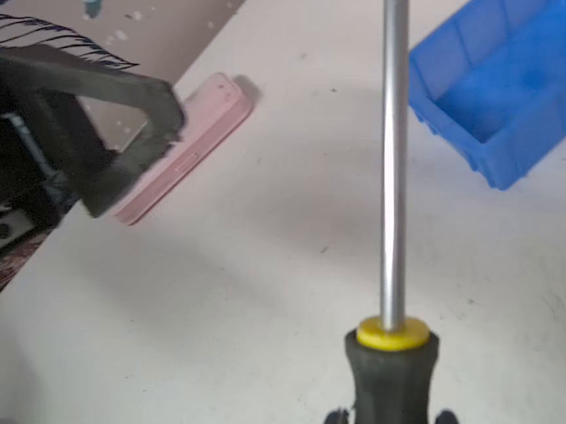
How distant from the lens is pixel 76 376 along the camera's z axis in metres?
0.49

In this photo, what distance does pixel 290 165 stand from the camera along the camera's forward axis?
467mm

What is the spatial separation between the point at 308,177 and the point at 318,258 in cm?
9.1

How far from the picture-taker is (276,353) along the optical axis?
36.1 cm

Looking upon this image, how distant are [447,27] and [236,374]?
31.6 centimetres

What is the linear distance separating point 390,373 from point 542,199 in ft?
0.87

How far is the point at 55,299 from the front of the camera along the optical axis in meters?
0.58

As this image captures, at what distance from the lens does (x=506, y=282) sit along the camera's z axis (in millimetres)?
272

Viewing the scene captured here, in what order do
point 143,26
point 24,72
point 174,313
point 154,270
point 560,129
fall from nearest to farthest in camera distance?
point 24,72 → point 560,129 → point 174,313 → point 154,270 → point 143,26

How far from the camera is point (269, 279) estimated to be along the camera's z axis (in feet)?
1.32

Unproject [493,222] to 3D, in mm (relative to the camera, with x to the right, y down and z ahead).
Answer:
(154, 8, 298)

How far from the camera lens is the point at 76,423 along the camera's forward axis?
0.45 m

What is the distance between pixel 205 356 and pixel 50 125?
0.835ft

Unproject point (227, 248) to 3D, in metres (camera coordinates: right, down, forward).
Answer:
(-0.048, 0.032, 0.457)

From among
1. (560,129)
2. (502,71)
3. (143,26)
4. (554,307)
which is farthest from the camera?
(143,26)

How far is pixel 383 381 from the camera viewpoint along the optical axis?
7.9cm

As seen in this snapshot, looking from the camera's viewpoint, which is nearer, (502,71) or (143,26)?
(502,71)

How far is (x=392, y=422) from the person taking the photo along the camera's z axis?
7.9 centimetres

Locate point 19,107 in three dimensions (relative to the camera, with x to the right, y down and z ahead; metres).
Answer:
(-0.097, -0.038, 0.197)

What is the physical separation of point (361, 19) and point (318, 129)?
0.17 metres

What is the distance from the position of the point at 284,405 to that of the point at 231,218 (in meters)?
0.20

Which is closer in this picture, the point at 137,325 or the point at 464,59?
the point at 464,59

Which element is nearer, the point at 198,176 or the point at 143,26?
the point at 198,176
